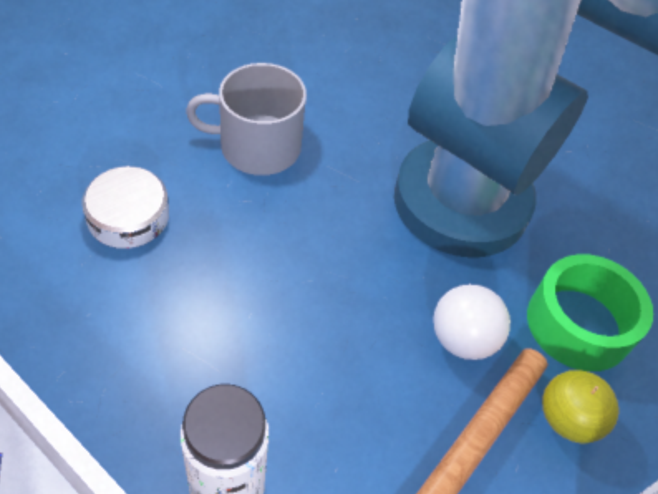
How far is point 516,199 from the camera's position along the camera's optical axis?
77.0cm

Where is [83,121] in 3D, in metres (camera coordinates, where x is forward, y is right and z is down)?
(0.823, -0.281, -0.143)

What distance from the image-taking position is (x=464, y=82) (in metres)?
0.62

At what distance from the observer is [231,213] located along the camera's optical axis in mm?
769

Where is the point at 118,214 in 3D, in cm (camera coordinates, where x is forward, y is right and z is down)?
(71.1, -20.7, -3.2)

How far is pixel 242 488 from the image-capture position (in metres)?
0.53

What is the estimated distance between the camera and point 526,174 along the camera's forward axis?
2.184 ft

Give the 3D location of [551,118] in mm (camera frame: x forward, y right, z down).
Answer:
(624, 183, -107)

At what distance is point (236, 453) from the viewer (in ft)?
1.59

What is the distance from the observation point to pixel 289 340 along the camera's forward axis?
69.1 centimetres

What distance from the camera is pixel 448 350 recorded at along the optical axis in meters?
0.68

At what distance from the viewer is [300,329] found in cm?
69.9
